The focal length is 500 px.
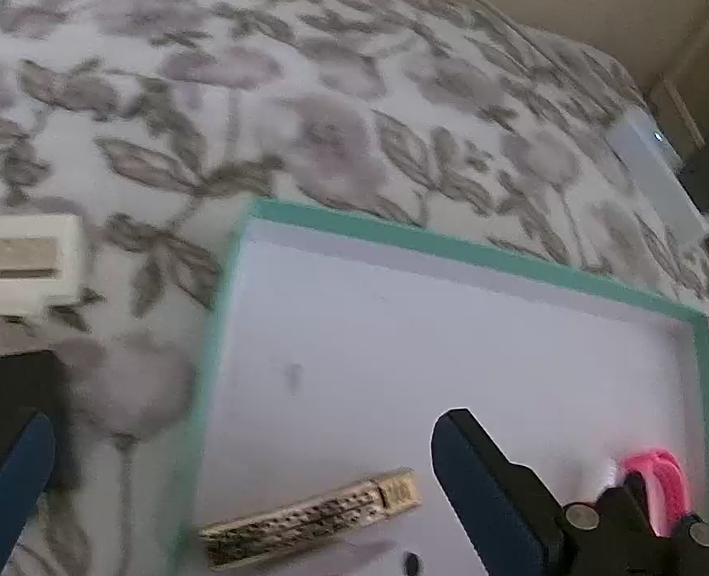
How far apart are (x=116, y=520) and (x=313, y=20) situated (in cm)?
32.3

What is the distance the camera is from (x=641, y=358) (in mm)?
266

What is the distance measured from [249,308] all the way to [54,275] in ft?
0.270

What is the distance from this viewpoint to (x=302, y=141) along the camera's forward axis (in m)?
0.257

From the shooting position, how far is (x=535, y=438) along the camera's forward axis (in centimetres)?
22.1

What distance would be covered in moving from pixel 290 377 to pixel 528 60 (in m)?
0.341

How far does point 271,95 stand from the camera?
0.869 feet

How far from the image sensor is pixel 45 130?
215 mm

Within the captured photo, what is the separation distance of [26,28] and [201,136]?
163 millimetres

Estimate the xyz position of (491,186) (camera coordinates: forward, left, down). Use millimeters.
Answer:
(286, -84, -59)

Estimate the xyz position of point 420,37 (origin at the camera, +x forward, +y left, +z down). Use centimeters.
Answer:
(33.7, -5.7, -18.4)

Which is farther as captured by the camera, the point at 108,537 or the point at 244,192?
the point at 244,192

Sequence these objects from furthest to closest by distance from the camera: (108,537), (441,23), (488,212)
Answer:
1. (441,23)
2. (488,212)
3. (108,537)

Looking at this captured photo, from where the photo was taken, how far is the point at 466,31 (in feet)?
1.192

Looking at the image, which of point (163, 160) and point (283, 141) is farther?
point (283, 141)

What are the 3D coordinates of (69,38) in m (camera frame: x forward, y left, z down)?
(0.247, 0.173, -0.162)

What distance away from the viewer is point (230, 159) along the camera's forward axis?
240 mm

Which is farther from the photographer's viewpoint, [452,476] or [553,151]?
[553,151]

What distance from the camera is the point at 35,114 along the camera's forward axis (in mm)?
217

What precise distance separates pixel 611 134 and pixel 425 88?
170 mm

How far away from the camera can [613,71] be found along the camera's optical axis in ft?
1.394

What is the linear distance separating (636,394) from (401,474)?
0.556 ft

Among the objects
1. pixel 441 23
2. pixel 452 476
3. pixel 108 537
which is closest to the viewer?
pixel 452 476
